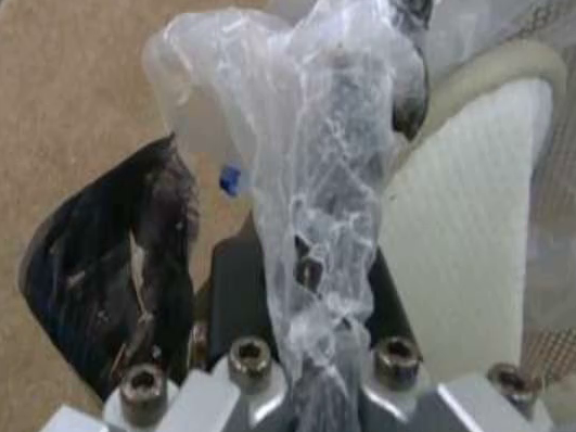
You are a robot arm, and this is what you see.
Input: Say the depth of point (x=78, y=22).
Output: Roughly 54.5 cm
Input: Camera distance of point (x=65, y=118)?
Output: Roughly 48.9 cm
Input: How much distance separates the camera from point (x=81, y=113)?
Output: Roughly 49.9 cm
Input: Find the distance between point (x=114, y=137) and the camera.
Output: Roughly 49.8 cm
